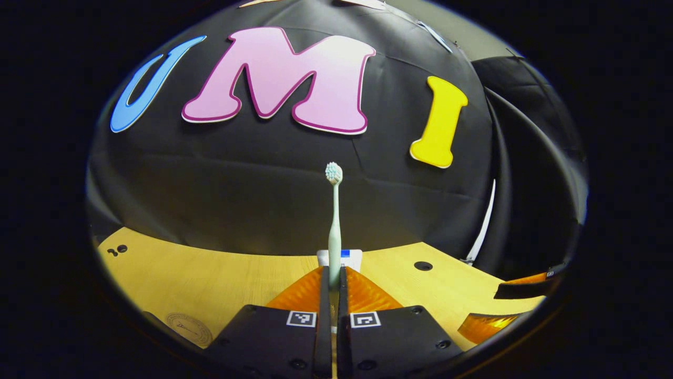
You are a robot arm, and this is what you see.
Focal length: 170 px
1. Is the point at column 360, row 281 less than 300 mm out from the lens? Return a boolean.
true
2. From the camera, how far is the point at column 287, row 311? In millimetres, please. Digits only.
58
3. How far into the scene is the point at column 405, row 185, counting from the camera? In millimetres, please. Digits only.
402
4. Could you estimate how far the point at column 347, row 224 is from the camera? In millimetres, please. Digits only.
392
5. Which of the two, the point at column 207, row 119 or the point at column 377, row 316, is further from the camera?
point at column 207, row 119
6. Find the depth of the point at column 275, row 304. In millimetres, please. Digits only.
68
